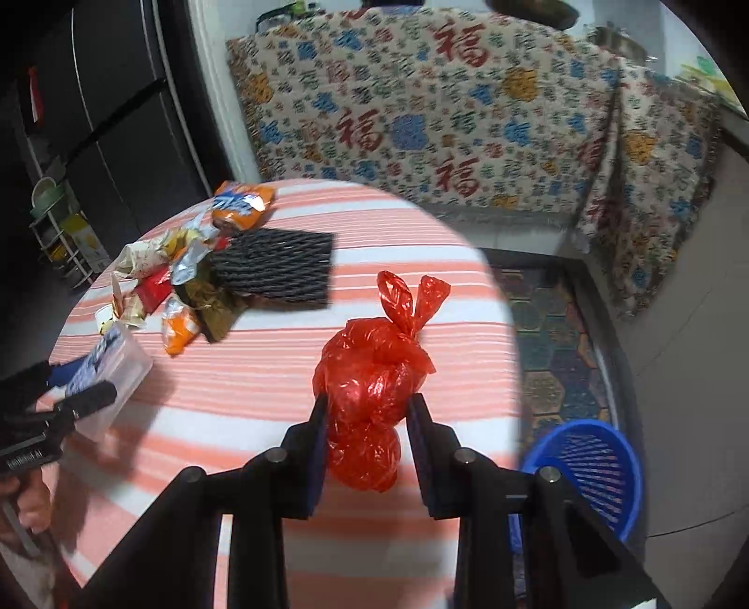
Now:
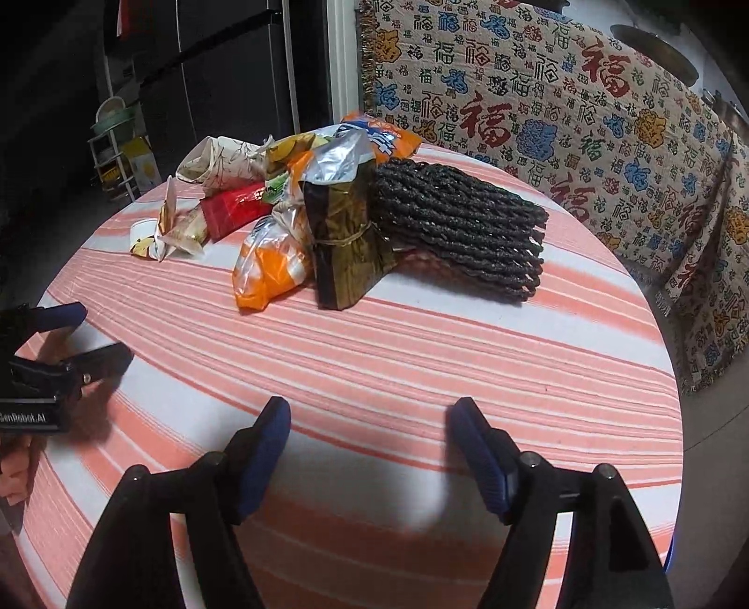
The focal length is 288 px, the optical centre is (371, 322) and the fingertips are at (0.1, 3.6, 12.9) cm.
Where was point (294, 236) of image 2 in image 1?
[186, 307]
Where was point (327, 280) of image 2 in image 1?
[205, 328]
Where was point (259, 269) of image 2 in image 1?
[172, 330]
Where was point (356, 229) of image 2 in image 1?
[211, 296]
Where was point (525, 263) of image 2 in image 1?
[316, 282]
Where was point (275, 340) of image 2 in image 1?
[189, 368]
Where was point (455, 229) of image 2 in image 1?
[260, 279]
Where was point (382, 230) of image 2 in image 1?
[229, 290]
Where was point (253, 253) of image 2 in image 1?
[167, 322]
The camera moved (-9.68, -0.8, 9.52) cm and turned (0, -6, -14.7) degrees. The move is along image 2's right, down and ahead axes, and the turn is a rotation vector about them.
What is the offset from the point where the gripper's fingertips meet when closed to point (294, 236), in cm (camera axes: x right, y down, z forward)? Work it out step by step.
Same point in image 1: (186, 307)
Lens distortion: too large to triangulate
Estimated depth ≈ 15.1 cm
Right of the camera ≈ -4.2 cm
Down from the camera ≈ -4.8 cm
From the fingertips = (right, down, depth) - fingertips = (-4.2, -4.8, 15.1) - (0.1, 3.6, 12.9) = (-4.3, -8.4, 2.2) cm
Would the fingertips close on that exact spot? no
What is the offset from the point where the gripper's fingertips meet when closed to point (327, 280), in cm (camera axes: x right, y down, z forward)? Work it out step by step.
Same point in image 1: (205, 328)
Lens distortion: too large to triangulate
Estimated depth ≈ 14.4 cm
Right of the camera = (x - centre x) · depth / focal length = (327 - 371) · 14.4 / 288 = -2.2 cm
Down from the camera = (y - centre y) · depth / focal length = (280 - 322) · 14.4 / 288 = -2.1 cm
From the fingertips = (right, down, depth) - fingertips = (-2.2, -2.1, 14.4) - (0.1, 3.6, 12.9) = (-2.3, -5.7, 1.5) cm
Would the fingertips close on that exact spot? no
